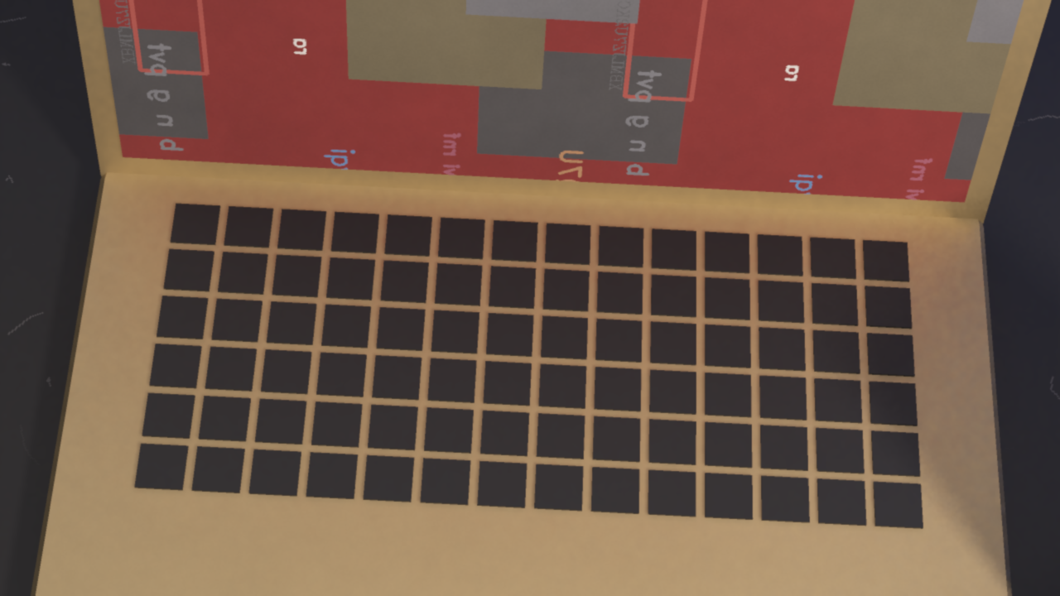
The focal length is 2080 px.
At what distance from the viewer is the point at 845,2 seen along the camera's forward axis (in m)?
0.680

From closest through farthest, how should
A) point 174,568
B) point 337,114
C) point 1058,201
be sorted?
point 174,568 < point 337,114 < point 1058,201

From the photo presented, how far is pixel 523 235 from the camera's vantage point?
74.5cm

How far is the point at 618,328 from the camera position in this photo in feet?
2.388

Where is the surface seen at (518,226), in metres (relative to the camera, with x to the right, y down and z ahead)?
(-0.004, -0.026, 0.747)

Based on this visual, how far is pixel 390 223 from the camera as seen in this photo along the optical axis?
746 mm

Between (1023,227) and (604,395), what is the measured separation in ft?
0.578

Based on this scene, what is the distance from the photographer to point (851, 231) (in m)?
0.752

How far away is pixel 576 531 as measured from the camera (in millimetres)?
691

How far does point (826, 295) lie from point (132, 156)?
252 millimetres

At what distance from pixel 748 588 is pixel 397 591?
0.376 feet

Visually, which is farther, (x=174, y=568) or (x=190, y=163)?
(x=190, y=163)

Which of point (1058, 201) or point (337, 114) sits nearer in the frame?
point (337, 114)

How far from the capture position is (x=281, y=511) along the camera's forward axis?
2.266 feet

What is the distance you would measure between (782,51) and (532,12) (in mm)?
85

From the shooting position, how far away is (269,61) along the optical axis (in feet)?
2.324

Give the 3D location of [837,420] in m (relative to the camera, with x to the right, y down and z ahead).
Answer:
(0.105, 0.042, 0.713)
